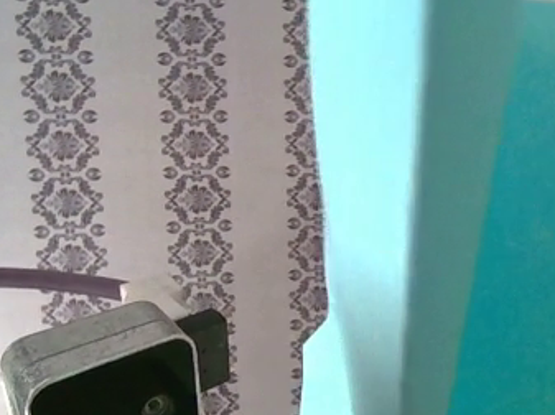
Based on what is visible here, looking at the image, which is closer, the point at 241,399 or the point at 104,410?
the point at 104,410

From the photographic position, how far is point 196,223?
733 mm

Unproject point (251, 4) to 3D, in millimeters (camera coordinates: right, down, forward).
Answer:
(-26, -216, 719)

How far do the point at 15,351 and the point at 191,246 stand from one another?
1.848 feet

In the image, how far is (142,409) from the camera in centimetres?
17.7

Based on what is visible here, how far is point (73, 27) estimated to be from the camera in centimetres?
70.5

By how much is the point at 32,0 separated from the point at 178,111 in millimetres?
174

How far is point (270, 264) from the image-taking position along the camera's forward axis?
2.443 ft

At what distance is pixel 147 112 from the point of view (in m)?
0.72

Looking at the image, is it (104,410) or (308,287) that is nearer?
(104,410)

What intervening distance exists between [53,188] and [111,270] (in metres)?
0.10

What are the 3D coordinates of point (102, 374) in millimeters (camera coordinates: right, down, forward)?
(-43, 42, 166)

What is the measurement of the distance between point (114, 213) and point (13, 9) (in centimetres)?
22.2

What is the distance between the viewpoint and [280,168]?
2.417 feet

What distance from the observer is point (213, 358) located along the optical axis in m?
0.19

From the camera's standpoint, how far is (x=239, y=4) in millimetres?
718

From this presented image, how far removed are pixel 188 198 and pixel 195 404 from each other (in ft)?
1.82

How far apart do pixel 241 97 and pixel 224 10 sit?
91mm

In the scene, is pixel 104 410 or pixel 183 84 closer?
pixel 104 410

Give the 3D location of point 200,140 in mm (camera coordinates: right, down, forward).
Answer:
(-81, -71, 727)

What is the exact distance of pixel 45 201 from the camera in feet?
2.35
